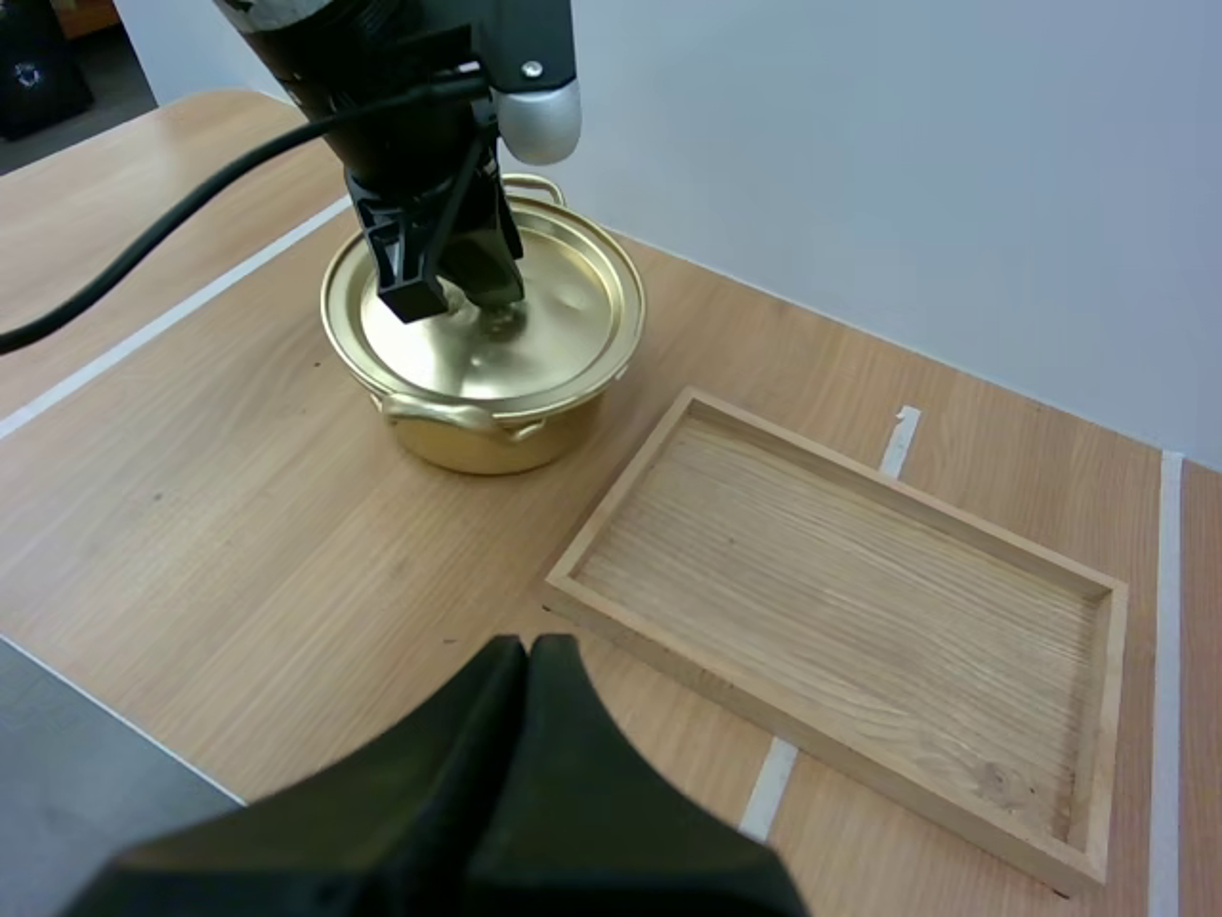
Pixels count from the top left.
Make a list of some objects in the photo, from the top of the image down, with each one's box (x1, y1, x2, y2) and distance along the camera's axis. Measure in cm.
1. gold metal pot: [323, 176, 645, 474], 35.9 cm
2. wooden tray: [546, 390, 1127, 894], 35.9 cm

